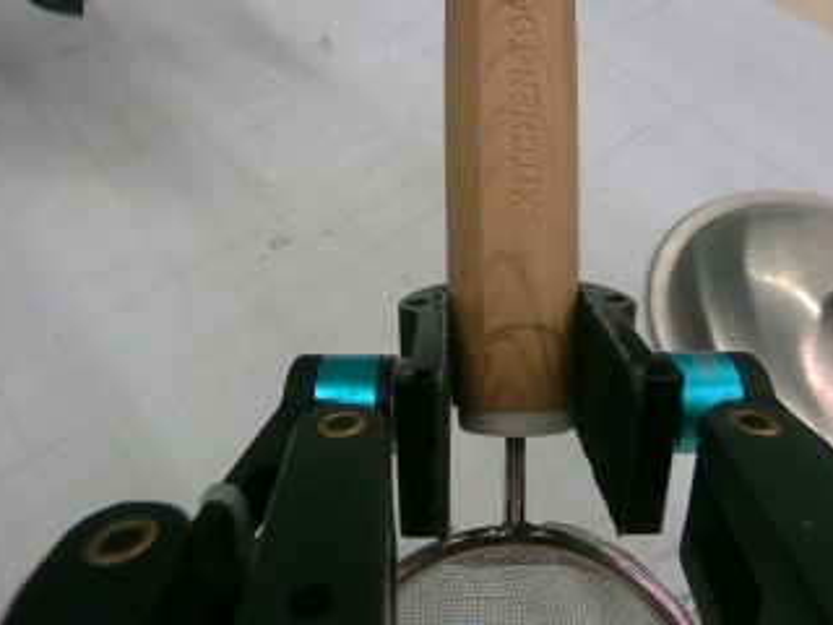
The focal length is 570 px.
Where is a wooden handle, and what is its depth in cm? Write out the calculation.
Position in the image: (511, 160)
Endpoints: (449, 218), (576, 218)
Apparent size = 576 − 449 = 127 px
Actual size ≈ 2.1 cm
Depth = focal length × actual size ÷ apparent size = 570 × 2.1 ÷ 127 = 9.4 cm
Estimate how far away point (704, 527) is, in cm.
6.9
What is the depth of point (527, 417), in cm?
9.0
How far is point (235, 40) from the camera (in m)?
0.316
